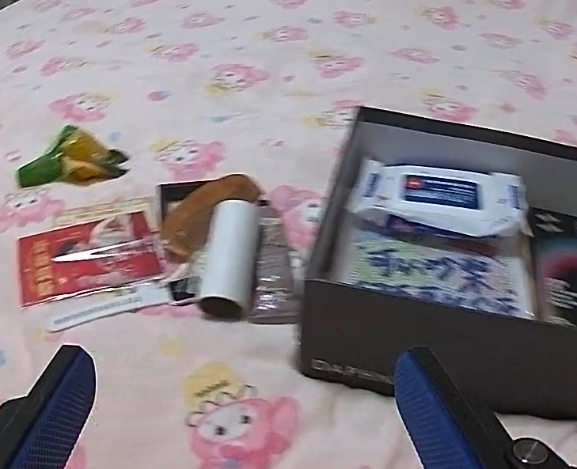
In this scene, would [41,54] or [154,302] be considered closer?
[154,302]

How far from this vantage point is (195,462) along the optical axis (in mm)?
306

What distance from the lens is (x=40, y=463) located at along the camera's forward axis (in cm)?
7.9

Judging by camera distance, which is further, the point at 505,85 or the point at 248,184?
the point at 505,85

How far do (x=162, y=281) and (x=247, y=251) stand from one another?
0.083 metres

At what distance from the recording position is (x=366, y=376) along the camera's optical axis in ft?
1.164

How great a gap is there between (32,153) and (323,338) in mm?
451

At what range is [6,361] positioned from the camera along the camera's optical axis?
346 mm

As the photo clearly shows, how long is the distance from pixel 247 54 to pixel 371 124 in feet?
1.242

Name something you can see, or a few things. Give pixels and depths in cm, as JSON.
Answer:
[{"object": "bedspread", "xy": [251, 61], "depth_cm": 75.4}, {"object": "white roll", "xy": [231, 262], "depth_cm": 40.2}]

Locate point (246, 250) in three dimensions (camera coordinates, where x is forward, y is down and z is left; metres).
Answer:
(0.414, 0.014, 0.036)

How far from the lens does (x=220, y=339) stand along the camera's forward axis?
1.258 ft

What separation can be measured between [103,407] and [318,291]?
18.3cm

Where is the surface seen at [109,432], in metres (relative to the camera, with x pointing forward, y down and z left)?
(0.316, 0.144, 0.126)

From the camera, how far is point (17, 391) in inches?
12.86

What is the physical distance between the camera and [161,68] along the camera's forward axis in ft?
2.431

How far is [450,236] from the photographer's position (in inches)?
16.66

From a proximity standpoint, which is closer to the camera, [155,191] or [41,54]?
[155,191]
